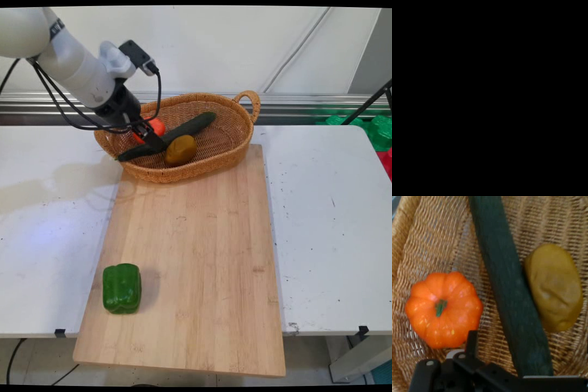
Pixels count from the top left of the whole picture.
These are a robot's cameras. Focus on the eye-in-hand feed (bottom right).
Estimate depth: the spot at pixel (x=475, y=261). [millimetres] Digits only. 310
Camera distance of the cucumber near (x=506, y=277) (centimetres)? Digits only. 24.0
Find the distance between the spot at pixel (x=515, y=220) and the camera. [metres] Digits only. 0.313
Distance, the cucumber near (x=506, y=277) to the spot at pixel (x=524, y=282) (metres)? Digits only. 0.019
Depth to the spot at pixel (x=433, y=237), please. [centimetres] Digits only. 30.0
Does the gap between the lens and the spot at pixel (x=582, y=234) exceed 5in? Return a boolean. True
